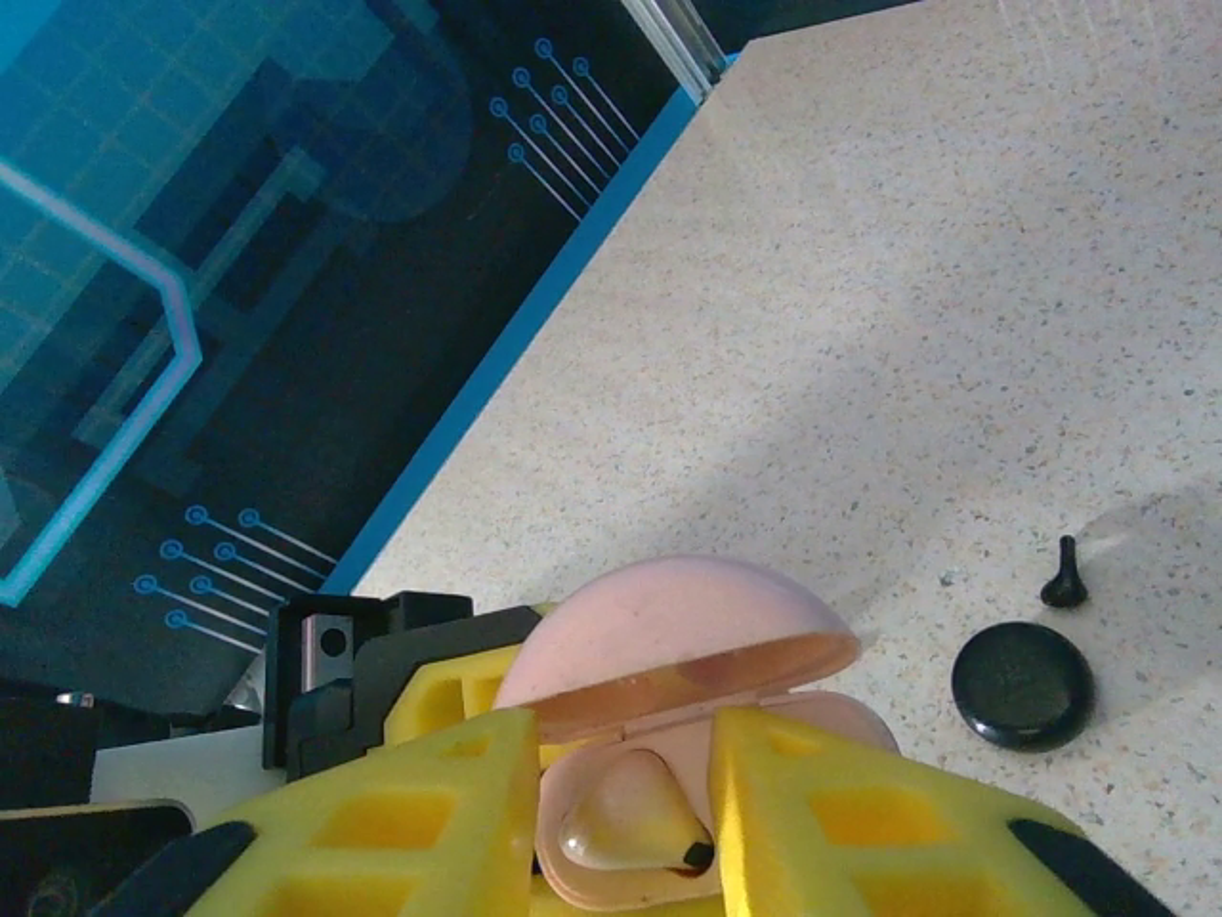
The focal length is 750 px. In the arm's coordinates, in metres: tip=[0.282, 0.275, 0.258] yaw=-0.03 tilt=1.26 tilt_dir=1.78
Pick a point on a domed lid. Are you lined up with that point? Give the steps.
Domed lid: at (673, 631)
Where the gripper would land if lowered vertically: (624, 744)
Gap right in the image: about 0.014 m
Gap up in the image: about 0.007 m
Image right, in the arm's axes = (cos(yaw), sin(yaw)) = (cos(-0.03), sin(-0.03)) = (1.000, -0.030)
Image up, in the arm's axes = (-sin(yaw), cos(yaw)) = (0.030, 1.000)
Move = gap right * image right + gap up * image up = 0.014 * (1.000, -0.030) + 0.007 * (0.030, 1.000) = (0.014, 0.007) m
Goal = tip + move = (0.282, 0.275) + (0.014, 0.007) = (0.296, 0.282) m
Distance to move = sqrt(0.014^2 + 0.007^2) = 0.016 m
Lined up (within 0.02 m)? 0.016 < 0.02, so yes
